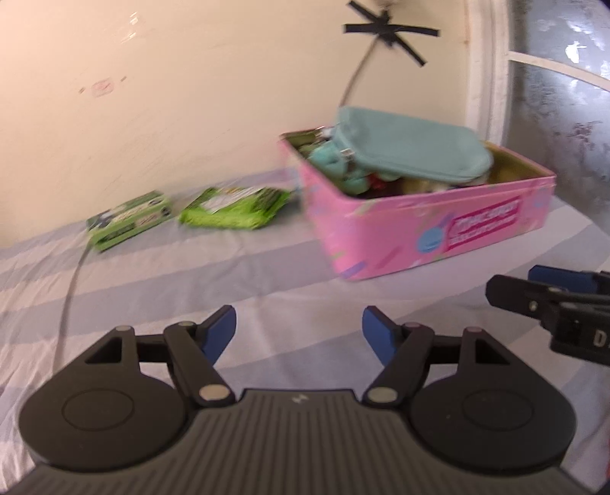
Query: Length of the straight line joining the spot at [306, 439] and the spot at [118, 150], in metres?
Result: 0.502 m
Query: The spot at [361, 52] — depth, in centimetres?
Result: 42.6 cm
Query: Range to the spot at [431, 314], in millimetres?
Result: 198 mm
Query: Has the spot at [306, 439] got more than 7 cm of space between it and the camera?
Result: No
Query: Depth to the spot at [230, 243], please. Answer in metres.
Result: 0.301 m
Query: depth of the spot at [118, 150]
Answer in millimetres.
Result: 390 mm
